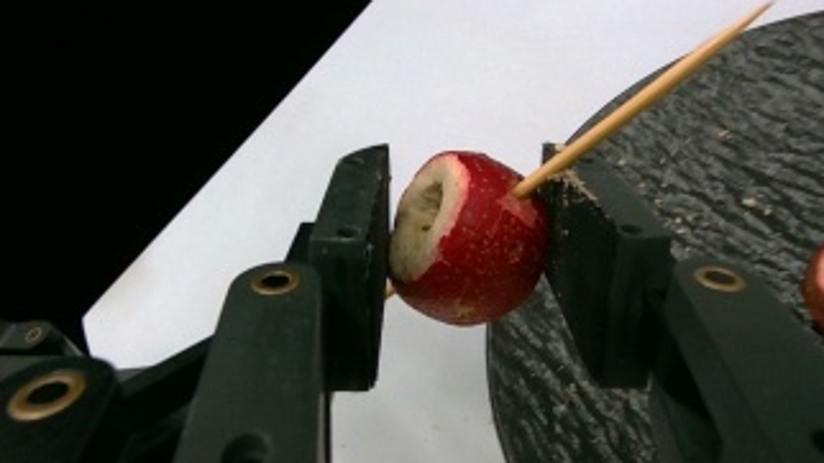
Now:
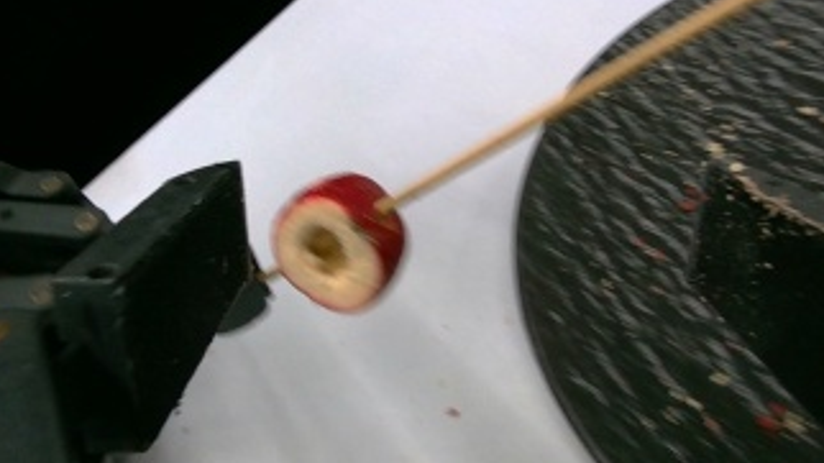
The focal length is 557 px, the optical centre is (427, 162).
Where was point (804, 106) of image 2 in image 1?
[747, 197]
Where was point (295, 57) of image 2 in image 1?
[293, 148]
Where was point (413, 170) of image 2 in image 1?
hidden
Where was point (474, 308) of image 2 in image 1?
[460, 408]
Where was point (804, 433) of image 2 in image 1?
out of view
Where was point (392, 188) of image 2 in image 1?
hidden
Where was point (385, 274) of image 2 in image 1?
moved
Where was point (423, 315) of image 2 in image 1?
[414, 417]
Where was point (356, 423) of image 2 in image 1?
out of view
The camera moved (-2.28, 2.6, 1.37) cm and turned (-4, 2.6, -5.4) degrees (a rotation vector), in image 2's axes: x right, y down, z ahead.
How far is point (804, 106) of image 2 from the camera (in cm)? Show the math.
In image 1: (747, 197)
Lens distortion: small
With the camera's turn undone = (747, 197) rotated by (4, -2.6, 5.4) degrees = (710, 186)
Parallax in x = 710 - 804 = -94 px
Pixels from centre = 710 - 427 = 283 px
Depth = (focal length * move right - pixels from centre * move ahead) / parallax = (557 * (-2.28) - 283 * 1.37) / (-94) = (-1269.96 - 387.71) / (-94) = -1657.67 / (-94) = 17.6 cm
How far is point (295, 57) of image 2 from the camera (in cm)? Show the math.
In image 1: (293, 148)
Lens distortion: small
With the camera's turn undone = (293, 148) rotated by (4, -2.6, 5.4) degrees = (269, 95)
Parallax in y = 95 - 57 = 38 px
Pixels from centre = 95 - 162 = -67 px
Depth = (focal length * move down - pixels from centre * move ahead) / parallax = (557 * 2.6 - (-67) * 1.37) / 38 = (1448.2 - (-91.79)) / 38 = 1539.99 / 38 = 40.5 cm
